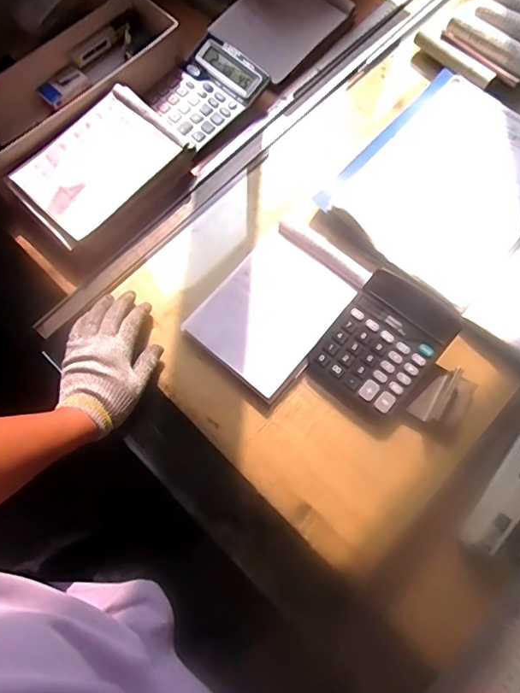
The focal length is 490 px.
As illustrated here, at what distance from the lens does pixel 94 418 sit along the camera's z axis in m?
0.533

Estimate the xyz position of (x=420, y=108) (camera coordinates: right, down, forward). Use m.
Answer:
(0.236, -0.351, 0.712)

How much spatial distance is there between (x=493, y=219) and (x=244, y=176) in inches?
13.60

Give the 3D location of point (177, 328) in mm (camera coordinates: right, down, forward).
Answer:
(-106, -23, 619)

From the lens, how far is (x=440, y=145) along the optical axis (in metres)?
0.687

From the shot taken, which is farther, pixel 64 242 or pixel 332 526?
pixel 64 242

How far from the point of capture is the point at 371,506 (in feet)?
1.796

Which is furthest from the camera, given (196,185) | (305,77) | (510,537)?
(305,77)

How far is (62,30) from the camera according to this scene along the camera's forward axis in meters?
0.726

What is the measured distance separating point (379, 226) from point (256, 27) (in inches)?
16.75

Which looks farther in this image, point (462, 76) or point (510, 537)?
point (462, 76)

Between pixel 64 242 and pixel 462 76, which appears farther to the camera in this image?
pixel 462 76

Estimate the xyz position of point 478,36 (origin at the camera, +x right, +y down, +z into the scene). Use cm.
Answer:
(32.8, -46.6, 72.3)

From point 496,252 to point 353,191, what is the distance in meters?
0.200

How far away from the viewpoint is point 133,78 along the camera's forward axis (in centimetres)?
70.4

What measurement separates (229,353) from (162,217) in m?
0.241

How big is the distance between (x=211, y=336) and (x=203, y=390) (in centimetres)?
6.7

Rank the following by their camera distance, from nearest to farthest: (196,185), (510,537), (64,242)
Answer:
(510,537), (64,242), (196,185)

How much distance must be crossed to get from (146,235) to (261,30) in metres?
0.414

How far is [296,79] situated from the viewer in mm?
759

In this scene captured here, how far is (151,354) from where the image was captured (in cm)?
57.8

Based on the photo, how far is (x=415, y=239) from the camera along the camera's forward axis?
25.11 inches

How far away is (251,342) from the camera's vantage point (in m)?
0.584
